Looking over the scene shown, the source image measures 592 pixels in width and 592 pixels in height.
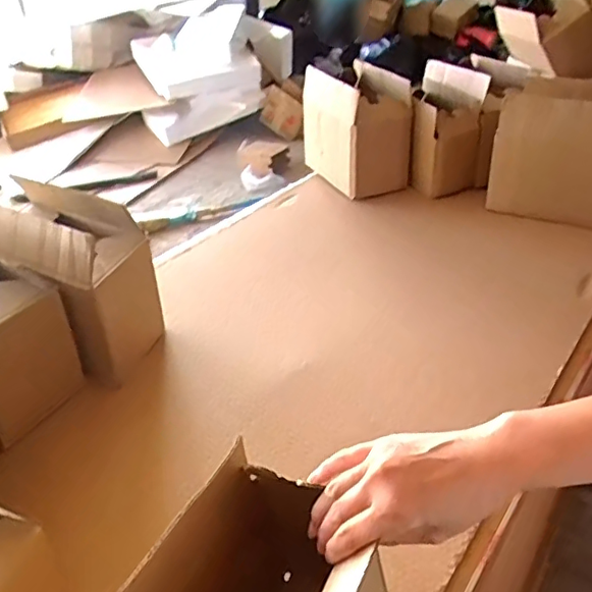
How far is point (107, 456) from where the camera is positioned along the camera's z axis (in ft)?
2.359

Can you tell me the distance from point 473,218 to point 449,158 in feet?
0.514

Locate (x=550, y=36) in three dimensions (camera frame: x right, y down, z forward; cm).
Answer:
(49.7, -50.7, 110.3)

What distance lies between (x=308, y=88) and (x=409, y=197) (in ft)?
1.087

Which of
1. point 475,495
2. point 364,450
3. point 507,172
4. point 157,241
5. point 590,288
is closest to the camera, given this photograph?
point 475,495

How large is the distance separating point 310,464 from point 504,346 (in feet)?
1.696

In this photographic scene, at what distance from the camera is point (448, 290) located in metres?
1.078

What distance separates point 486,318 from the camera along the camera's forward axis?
103.6 centimetres

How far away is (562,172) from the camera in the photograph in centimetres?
122.1

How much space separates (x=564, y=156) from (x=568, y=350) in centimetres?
43.2

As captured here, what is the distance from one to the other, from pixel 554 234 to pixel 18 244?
89.9cm

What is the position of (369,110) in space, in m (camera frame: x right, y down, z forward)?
(0.145, -0.366, 1.122)

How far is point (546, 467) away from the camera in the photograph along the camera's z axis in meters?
0.351

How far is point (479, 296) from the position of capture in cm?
103.3

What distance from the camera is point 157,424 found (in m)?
0.752

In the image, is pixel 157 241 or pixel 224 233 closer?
pixel 224 233

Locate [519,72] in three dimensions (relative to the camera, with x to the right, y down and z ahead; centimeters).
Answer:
(47.4, -47.4, 120.2)

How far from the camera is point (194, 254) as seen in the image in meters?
1.030

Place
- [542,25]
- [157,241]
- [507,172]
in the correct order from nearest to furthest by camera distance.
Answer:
1. [542,25]
2. [507,172]
3. [157,241]

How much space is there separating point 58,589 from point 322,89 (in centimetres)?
100.1

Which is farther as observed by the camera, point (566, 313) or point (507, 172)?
point (507, 172)

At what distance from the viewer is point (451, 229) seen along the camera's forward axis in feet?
3.637

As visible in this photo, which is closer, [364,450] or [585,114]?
[364,450]
